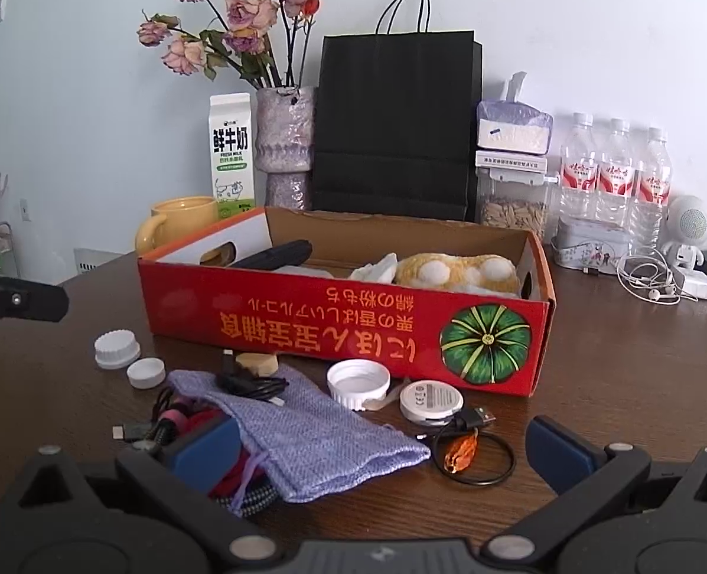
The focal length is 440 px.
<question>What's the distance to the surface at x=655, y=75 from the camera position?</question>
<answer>0.529 m</answer>
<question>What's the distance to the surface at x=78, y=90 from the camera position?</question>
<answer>1.043 m</answer>
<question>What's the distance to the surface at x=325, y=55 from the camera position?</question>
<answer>0.645 m</answer>
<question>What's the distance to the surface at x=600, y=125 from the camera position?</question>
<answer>0.583 m</answer>
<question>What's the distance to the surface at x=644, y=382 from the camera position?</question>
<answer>0.297 m</answer>
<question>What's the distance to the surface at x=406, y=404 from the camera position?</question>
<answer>0.268 m</answer>
